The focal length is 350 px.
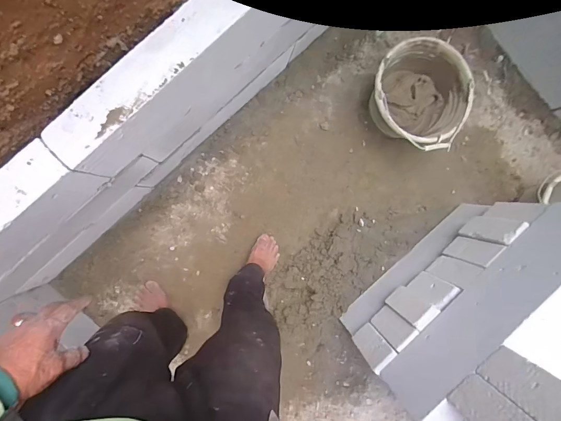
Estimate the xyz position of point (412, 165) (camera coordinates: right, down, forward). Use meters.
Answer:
(0.450, -0.153, 1.223)

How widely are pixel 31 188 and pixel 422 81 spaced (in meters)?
1.116

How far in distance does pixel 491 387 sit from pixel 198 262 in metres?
0.856

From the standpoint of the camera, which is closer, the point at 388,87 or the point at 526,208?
the point at 526,208

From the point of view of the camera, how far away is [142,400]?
429 mm

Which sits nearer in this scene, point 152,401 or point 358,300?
point 152,401

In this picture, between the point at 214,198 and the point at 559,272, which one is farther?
the point at 214,198

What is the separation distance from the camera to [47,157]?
53.7 centimetres

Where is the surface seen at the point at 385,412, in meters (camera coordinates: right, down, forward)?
(0.366, 0.708, 1.245)

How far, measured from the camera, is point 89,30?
47.4 cm

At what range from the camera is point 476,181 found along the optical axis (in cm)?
120.1

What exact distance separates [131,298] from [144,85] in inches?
31.67

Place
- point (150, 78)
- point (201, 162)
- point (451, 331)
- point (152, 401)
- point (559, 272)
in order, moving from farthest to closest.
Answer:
point (201, 162), point (451, 331), point (559, 272), point (150, 78), point (152, 401)

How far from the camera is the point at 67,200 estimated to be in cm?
63.7

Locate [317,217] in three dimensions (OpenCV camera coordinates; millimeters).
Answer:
(125, 24, 1219)

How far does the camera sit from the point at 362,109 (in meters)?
1.223

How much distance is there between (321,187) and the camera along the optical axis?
1.220 meters

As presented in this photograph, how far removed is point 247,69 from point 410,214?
0.771 metres

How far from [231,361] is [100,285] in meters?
0.709

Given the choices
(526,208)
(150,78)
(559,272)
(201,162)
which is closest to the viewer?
(150,78)

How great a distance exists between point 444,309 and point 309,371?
1.881 ft

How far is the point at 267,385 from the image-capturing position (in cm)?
58.0

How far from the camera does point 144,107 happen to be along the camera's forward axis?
55.9 centimetres
